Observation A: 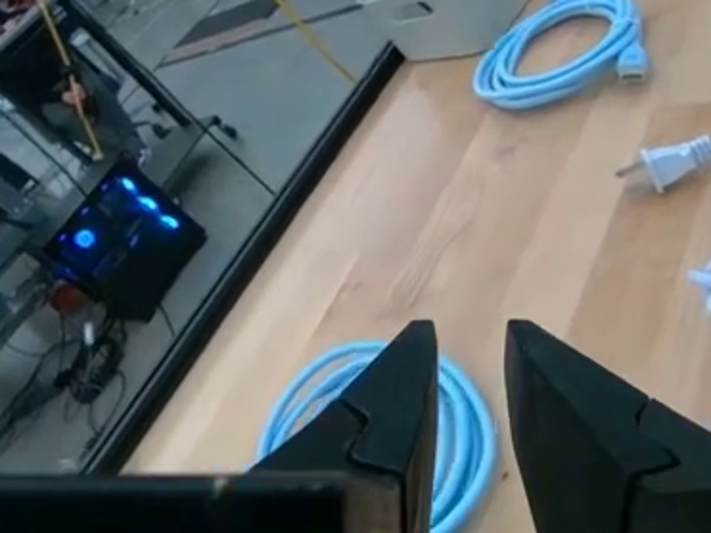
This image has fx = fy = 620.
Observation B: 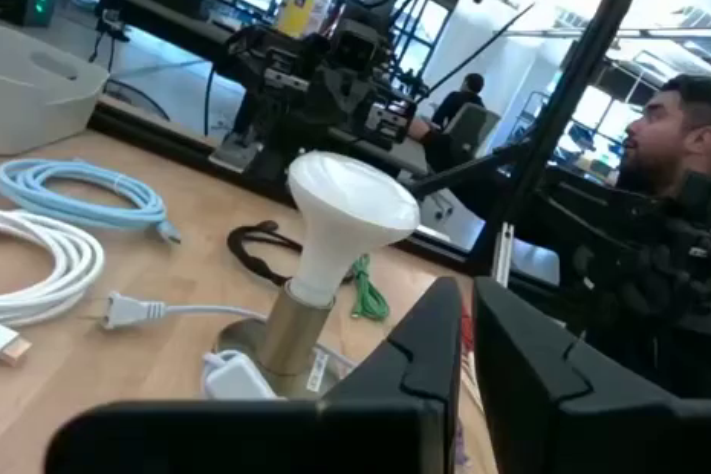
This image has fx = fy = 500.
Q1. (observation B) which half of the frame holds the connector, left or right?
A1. left

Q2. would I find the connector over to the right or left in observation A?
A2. right

